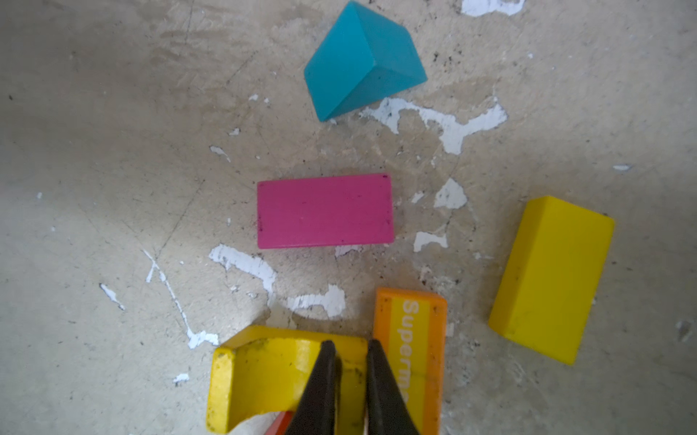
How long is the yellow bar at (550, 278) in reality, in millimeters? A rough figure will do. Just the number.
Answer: 57
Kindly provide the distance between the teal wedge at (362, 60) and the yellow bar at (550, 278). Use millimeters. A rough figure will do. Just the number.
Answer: 112
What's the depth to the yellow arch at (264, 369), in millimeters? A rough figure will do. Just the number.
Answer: 102
